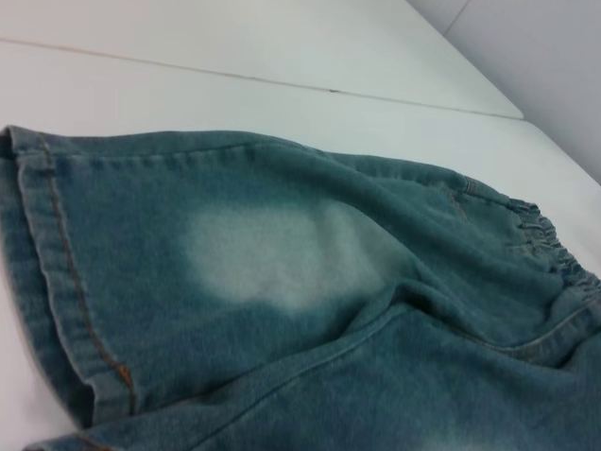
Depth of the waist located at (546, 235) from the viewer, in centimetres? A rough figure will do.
Around 56 cm

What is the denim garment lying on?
The denim garment is lying on a white surface.

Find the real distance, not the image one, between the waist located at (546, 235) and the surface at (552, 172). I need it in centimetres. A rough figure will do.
Around 28 cm

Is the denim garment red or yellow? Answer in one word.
Blue

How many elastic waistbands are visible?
There is one elastic waistband visible.

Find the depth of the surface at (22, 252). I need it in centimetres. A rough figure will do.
Around 27 cm

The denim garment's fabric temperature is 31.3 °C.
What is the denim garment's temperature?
The denim garment's temperature is 31.3 °C.

